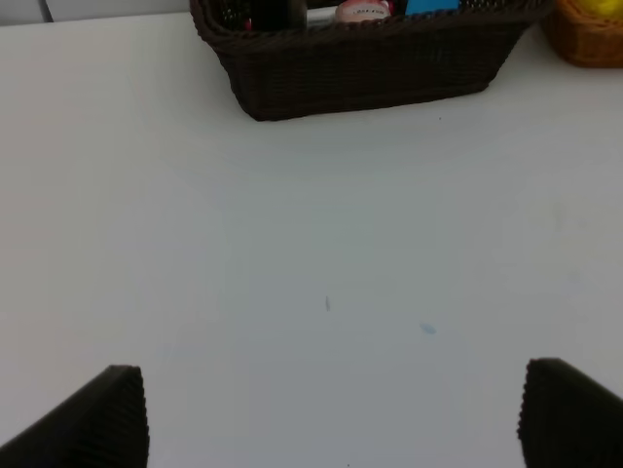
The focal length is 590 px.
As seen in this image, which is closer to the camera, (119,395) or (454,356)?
(119,395)

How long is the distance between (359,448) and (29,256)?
26.6 centimetres

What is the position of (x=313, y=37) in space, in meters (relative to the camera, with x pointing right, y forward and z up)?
(-0.002, 0.440, 0.148)

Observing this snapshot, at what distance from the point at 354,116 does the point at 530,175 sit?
0.158 metres

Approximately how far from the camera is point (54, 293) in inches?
16.05

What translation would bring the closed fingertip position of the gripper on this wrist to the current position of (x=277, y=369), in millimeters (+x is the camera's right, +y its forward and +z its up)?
(-28, 254, -54)

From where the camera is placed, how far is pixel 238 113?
526mm

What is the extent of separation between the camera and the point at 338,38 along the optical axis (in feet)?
1.458

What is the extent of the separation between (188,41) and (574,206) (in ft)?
1.285

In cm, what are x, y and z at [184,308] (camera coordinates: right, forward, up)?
(-9.0, 40.3, -4.8)

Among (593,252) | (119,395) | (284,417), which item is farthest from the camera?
(593,252)

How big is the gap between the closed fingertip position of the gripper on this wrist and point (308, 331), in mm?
273

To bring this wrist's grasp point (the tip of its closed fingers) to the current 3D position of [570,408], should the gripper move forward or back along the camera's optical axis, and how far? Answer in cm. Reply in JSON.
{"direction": "back", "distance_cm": 2.3}

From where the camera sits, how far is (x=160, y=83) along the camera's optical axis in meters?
0.550

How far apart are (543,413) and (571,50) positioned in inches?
20.66

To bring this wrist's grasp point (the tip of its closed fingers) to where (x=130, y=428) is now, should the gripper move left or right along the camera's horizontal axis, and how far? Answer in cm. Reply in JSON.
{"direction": "left", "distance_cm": 3.9}

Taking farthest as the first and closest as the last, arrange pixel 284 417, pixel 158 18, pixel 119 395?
pixel 158 18, pixel 284 417, pixel 119 395

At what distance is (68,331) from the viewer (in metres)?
0.390

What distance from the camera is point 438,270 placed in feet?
1.403

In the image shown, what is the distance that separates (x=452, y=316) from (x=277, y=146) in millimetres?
206

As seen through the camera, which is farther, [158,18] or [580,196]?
[158,18]

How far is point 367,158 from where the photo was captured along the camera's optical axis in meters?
0.496

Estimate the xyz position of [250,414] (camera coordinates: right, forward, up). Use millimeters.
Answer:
(-40, 359, -107)

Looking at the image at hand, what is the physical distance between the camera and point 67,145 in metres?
0.496

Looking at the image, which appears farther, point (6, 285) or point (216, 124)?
point (216, 124)

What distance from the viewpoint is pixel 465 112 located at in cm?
53.5

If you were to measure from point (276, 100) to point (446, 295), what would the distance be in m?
0.217
